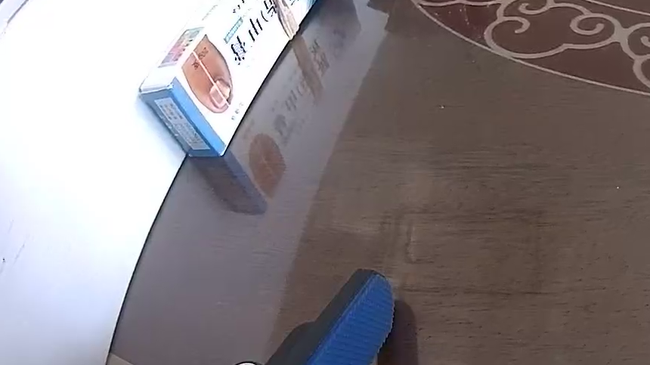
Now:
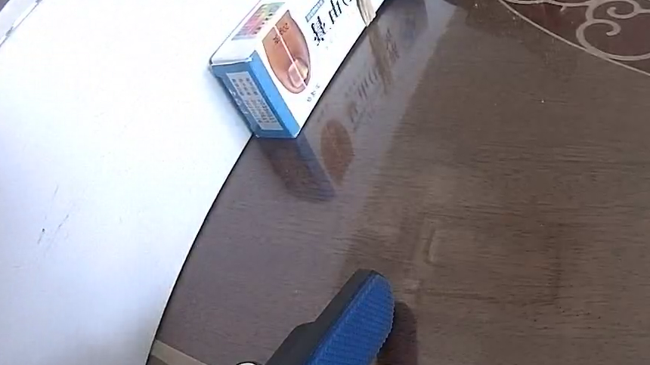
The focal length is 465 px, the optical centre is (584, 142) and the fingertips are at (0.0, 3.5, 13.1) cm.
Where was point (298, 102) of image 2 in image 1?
[222, 121]
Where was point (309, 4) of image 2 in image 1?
[227, 25]
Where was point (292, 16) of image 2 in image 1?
[211, 39]
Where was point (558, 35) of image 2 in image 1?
[466, 36]
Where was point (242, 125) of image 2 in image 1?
[176, 147]
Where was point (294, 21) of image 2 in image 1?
[213, 44]
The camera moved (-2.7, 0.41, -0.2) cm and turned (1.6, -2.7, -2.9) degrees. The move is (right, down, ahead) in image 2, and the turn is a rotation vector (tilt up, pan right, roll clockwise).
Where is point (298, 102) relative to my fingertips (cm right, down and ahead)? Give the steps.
In image 1: (222, 121)
Lens distortion: too large to triangulate
Depth by eye ~ 15.2 cm
Right of the camera ~ -10.8 cm
Down from the camera ~ -1.5 cm
Offset = (right, down, depth) - fingertips = (-10.8, -1.5, 15.2) - (0.0, 3.5, 13.1) = (-10.8, -5.0, 2.1) cm
Between the fingers? no
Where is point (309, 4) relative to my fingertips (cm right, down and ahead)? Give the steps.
In image 1: (227, 25)
Lens distortion: too large to triangulate
Depth by eye ~ 15.2 cm
Right of the camera ~ -10.6 cm
Down from the camera ~ -5.4 cm
Offset = (right, down, depth) - fingertips = (-10.6, -5.4, 15.2) - (0.0, 3.5, 13.1) = (-10.6, -8.9, 2.1) cm
Between the fingers? no
